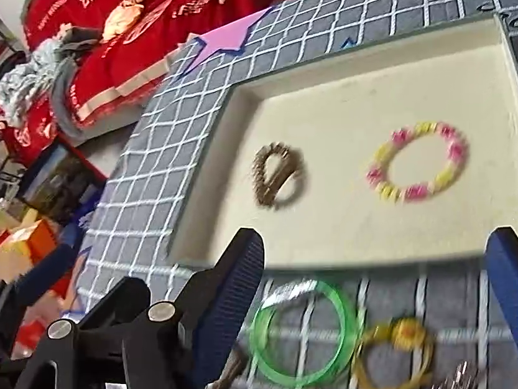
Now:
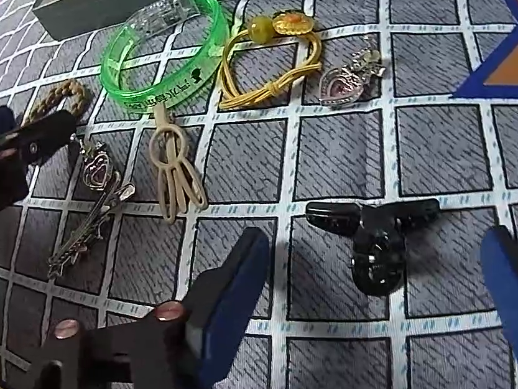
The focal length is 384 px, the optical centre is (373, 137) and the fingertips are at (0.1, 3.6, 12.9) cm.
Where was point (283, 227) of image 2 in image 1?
out of view
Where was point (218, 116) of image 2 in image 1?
out of view
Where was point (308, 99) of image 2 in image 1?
out of view
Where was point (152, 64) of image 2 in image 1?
[293, 340]
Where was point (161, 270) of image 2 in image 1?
out of view
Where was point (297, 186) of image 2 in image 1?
out of view
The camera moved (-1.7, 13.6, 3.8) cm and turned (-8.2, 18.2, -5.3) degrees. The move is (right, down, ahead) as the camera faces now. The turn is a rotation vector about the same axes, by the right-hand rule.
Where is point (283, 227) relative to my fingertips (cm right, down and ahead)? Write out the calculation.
Same point in image 1: out of view, so can't triangulate
Depth ≈ 13.1 cm
Right of the camera ≈ -3.2 cm
Down from the camera ≈ 3.2 cm
Offset = (right, down, depth) - fingertips = (-3.2, 3.2, 13.1) - (0.1, 3.6, 12.9) = (-3.3, -0.4, 0.2) cm
Is that point where the fingertips would close? maybe
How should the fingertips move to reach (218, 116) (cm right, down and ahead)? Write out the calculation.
Same point in image 1: out of view, so can't triangulate
Depth ≈ 15.9 cm
Right of the camera ≈ -6.8 cm
Down from the camera ≈ -0.9 cm
Offset = (right, down, depth) - fingertips = (-6.8, -0.9, 15.9) - (0.1, 3.6, 12.9) = (-6.9, -4.5, 3.0) cm
Is that point where the fingertips would close? no
